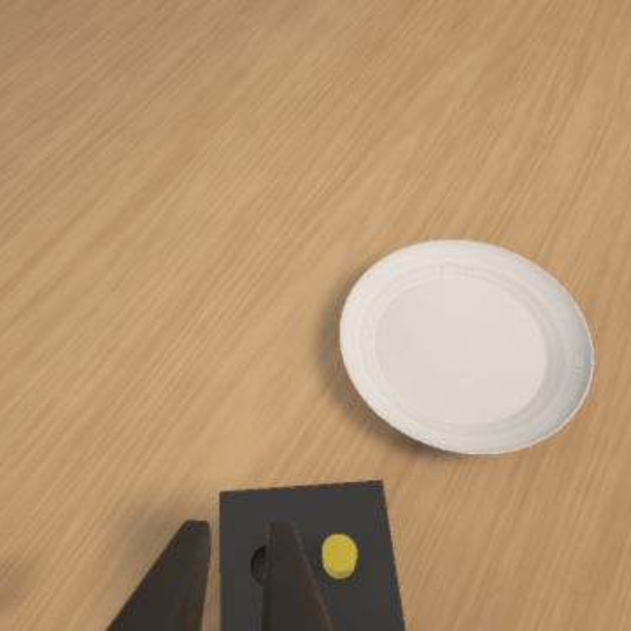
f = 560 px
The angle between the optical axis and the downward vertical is 31°.
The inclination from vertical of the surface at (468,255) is 56°.
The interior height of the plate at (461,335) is 1.5 centimeters.
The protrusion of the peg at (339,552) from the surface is 2.8 centimeters.
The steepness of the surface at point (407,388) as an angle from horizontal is 1°.
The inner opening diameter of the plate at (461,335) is 16.3 centimeters.
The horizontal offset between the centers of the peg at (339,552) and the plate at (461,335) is 17.6 centimeters.
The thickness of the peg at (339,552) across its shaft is 1.5 centimeters.
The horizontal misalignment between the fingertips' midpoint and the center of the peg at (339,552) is 2.9 centimeters.
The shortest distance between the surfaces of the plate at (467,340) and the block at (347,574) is 4.7 centimeters.
